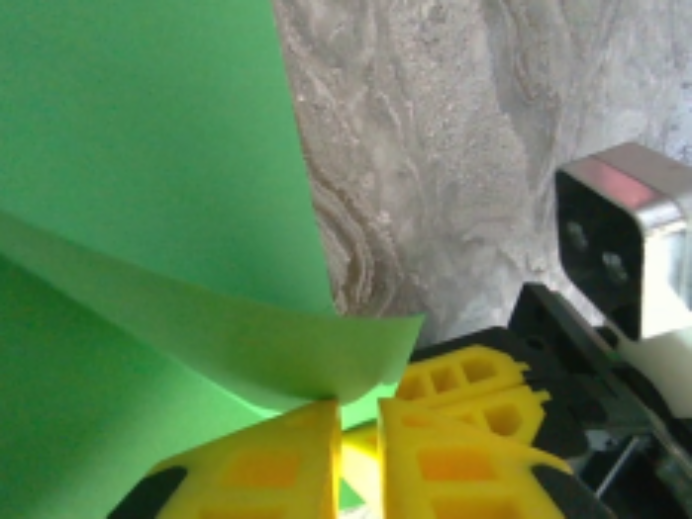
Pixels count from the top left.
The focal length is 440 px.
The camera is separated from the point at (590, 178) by 11.8 cm.
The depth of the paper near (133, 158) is 7.9 cm.
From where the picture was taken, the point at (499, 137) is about 18.6 cm away.
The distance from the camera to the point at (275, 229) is 10.7 cm.
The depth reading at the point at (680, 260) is 9.8 cm.
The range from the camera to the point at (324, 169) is 11.6 cm.
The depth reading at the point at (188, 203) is 8.8 cm.
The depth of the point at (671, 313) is 10.8 cm.
